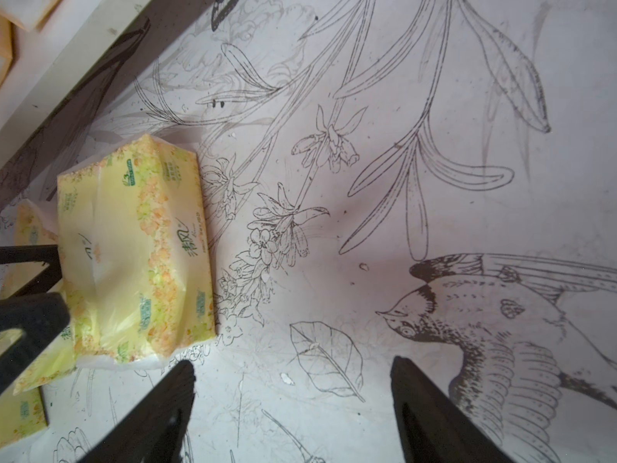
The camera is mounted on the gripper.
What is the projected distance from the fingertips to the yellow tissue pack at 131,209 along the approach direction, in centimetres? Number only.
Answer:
8.1
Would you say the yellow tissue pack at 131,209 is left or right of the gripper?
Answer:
left
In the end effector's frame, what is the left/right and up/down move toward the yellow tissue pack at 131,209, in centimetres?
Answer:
left by 9.9, then up by 2.7
